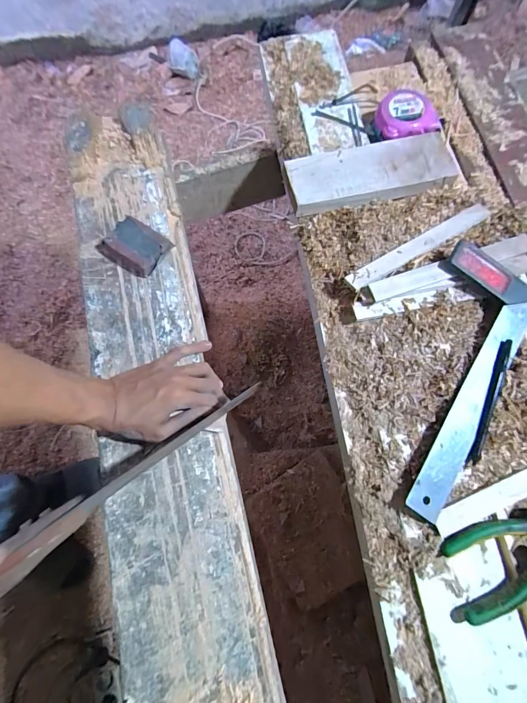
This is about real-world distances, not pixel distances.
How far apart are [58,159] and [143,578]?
1.539 m

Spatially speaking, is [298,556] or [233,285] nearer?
[298,556]

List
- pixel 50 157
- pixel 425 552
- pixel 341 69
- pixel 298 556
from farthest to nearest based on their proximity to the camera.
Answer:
1. pixel 50 157
2. pixel 298 556
3. pixel 341 69
4. pixel 425 552

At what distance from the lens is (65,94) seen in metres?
1.515

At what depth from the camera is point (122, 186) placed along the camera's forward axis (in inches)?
18.78

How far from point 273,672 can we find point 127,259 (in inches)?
19.56

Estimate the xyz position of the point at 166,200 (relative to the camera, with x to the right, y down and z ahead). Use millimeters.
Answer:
(-139, -215, 475)

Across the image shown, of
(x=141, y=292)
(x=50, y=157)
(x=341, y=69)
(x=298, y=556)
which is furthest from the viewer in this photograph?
(x=50, y=157)

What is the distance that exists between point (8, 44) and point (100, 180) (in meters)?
1.718

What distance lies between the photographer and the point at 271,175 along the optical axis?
59.5cm

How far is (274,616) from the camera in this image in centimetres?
68.5

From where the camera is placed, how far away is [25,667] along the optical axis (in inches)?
29.71

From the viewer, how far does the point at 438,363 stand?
0.394 metres

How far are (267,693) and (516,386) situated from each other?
15.70 inches

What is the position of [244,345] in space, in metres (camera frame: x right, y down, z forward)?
(-0.050, -0.017, 0.848)

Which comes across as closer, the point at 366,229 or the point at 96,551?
the point at 366,229

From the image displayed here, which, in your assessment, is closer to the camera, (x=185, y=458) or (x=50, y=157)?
(x=185, y=458)

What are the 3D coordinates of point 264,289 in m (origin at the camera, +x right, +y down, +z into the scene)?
(0.003, -0.180, 0.964)

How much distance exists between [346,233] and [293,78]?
1.001ft

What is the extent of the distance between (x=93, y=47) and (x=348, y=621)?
2.246 metres

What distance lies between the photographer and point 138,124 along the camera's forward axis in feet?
1.593

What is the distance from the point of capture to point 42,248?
1.129 m

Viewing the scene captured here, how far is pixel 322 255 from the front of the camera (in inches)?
17.56
